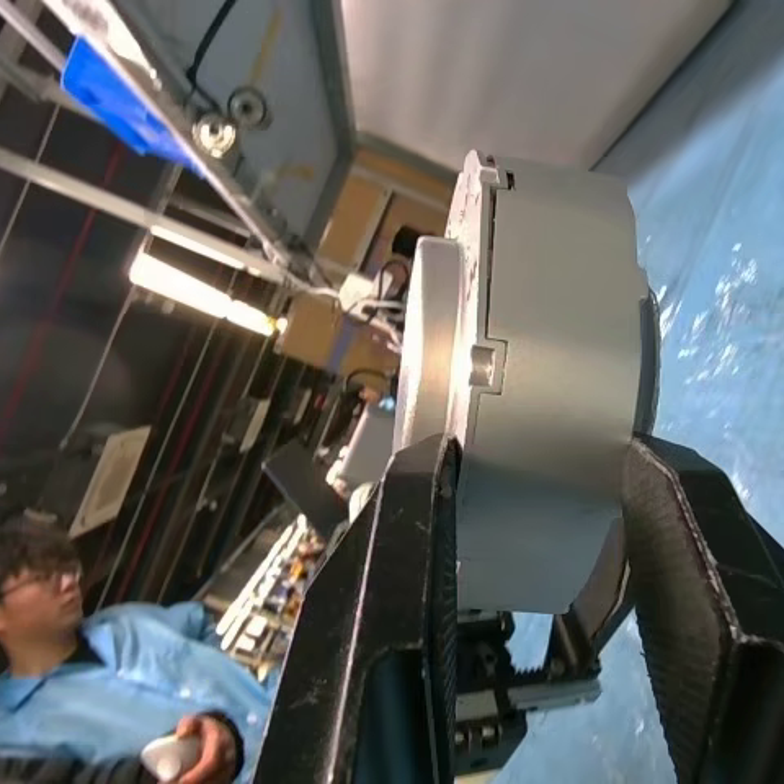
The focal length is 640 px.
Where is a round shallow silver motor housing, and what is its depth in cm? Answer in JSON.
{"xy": [523, 317], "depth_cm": 9.6}
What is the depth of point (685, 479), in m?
0.079
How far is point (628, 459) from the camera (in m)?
0.097
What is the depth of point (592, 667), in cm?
19.9
